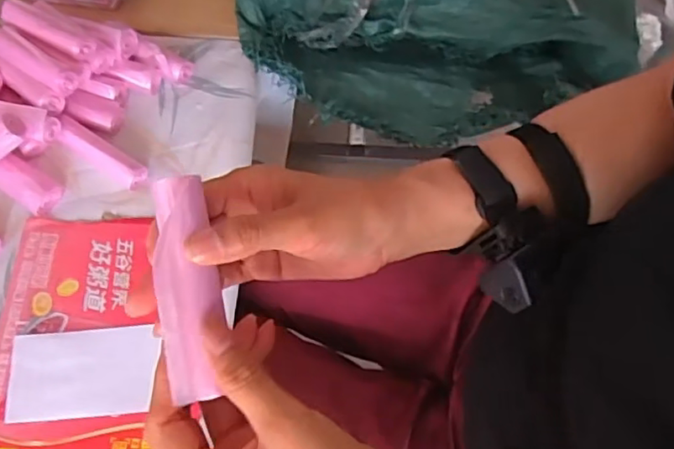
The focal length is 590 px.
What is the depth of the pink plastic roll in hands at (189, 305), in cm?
30.5
